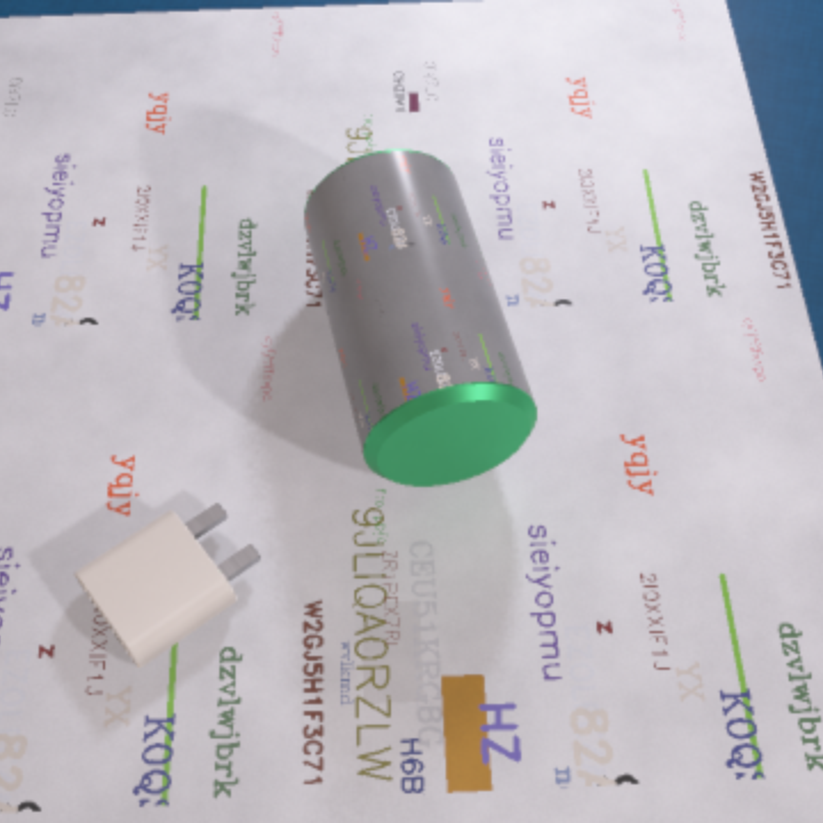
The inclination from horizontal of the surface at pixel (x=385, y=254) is 16 degrees.
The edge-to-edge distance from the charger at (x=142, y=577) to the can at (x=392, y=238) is 5.1 cm.
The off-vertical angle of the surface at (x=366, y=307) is 51 degrees.
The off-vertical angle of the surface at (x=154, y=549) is 90 degrees.
